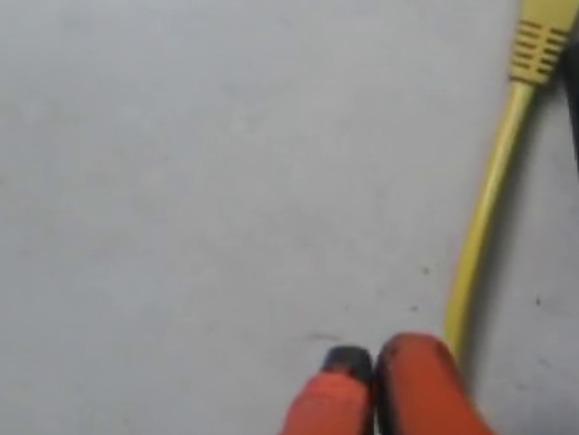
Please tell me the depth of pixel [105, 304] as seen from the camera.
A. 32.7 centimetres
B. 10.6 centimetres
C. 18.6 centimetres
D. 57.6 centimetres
C
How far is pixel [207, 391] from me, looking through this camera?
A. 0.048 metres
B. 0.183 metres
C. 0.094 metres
B
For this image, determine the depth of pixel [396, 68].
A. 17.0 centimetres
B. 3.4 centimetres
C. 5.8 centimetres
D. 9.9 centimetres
A
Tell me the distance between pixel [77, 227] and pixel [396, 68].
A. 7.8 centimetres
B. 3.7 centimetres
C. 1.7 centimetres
A
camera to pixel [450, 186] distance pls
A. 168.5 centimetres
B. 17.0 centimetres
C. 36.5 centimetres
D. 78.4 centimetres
B
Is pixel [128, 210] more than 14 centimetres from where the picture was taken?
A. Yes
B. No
A
